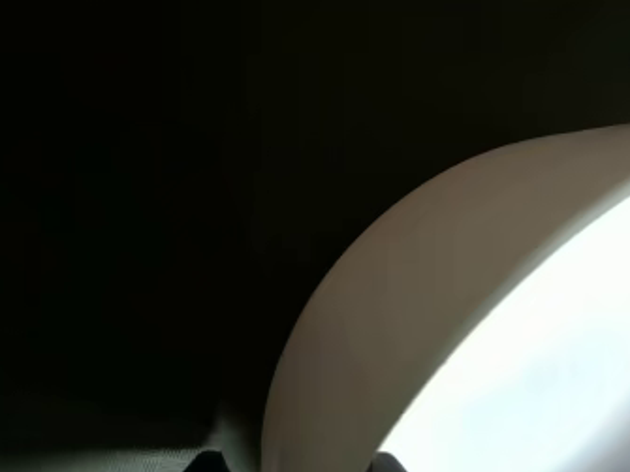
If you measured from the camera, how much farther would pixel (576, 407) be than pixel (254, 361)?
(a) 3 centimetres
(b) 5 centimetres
(a) 3 centimetres

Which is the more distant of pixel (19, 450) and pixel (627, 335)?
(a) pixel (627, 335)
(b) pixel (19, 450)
(a) pixel (627, 335)

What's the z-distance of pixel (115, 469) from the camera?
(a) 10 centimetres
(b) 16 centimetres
(a) 10 centimetres

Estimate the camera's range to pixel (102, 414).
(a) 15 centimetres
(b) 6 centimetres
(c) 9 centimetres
(c) 9 centimetres

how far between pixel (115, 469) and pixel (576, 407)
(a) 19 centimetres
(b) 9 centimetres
(b) 9 centimetres

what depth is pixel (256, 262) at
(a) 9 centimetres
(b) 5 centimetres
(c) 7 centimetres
(a) 9 centimetres

